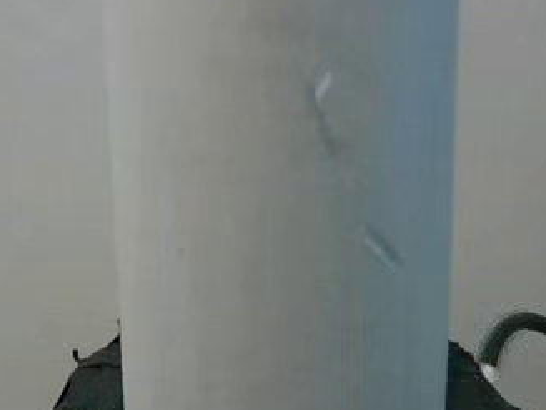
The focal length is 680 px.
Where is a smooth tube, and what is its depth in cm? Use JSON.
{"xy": [280, 7], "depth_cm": 5.6}
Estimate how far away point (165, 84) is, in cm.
5.9
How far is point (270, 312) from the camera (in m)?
0.057
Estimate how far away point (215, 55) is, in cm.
5.7
